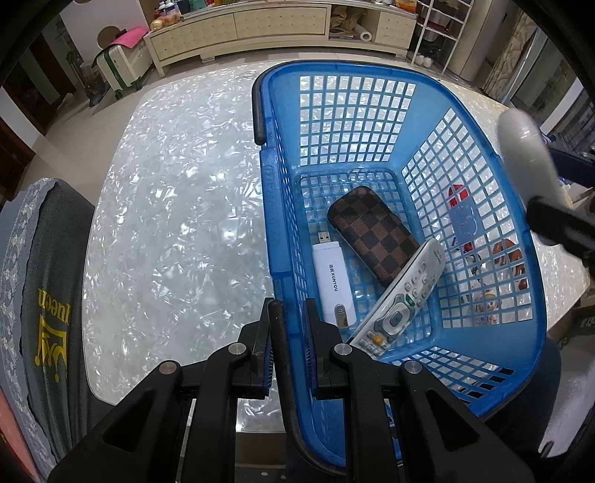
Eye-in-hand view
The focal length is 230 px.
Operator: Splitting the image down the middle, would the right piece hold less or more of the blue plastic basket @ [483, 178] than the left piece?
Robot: more
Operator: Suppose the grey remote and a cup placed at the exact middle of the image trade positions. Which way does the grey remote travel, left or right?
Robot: left
